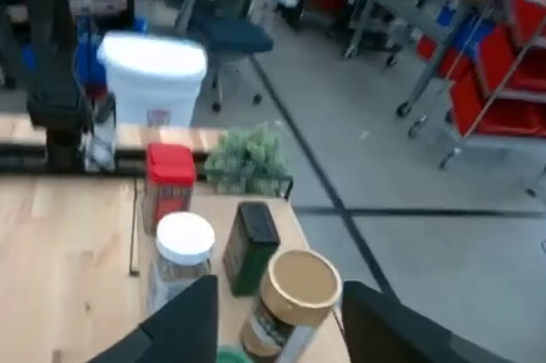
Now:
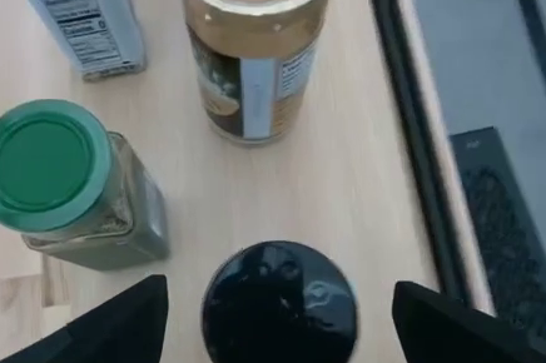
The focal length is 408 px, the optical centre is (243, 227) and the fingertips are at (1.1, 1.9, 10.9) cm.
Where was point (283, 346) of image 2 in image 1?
out of view
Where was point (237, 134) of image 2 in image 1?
out of view
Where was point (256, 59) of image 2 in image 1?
[304, 326]
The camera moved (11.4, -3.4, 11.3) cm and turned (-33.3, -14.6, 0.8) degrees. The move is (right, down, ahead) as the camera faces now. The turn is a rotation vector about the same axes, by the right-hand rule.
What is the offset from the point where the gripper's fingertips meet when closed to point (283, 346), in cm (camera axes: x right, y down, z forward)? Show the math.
In image 1: out of view, so can't triangulate
Estimated depth ≈ 10.6 cm
Right of the camera = (x - centre x) · depth / focal length = (283 - 243) · 10.6 / 408 = 1.0 cm
Down from the camera = (y - centre y) · depth / focal length = (346 - 227) · 10.6 / 408 = 3.1 cm
From the fingertips = (right, down, depth) - fingertips = (1.0, 3.1, 10.6) - (1.1, 1.9, 10.9) = (-0.1, 1.2, -0.3) cm
Would the fingertips close on that exact spot? maybe
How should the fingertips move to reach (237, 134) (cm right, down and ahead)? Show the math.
In image 1: out of view, so can't triangulate
Estimated depth ≈ 22.3 cm
Right of the camera = (x - centre x) · depth / focal length = (237 - 243) · 22.3 / 408 = -0.3 cm
Down from the camera = (y - centre y) · depth / focal length = (134 - 227) · 22.3 / 408 = -5.1 cm
From the fingertips = (right, down, depth) - fingertips = (-0.3, -5.1, 22.3) - (1.1, 1.9, 10.9) = (-1.4, -7.0, 11.4) cm
Would the fingertips close on that exact spot? no
